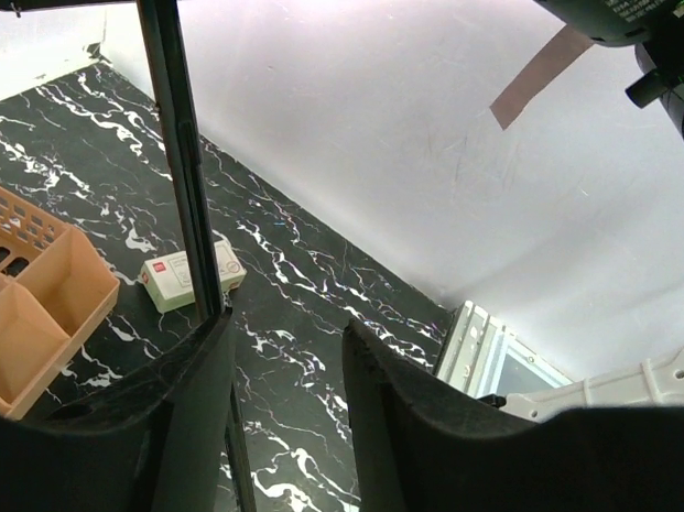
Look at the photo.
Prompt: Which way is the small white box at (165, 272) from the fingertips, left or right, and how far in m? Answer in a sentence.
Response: My estimate is 0.145 metres left.

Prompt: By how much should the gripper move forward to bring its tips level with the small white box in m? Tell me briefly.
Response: The small white box: 0.268 metres.

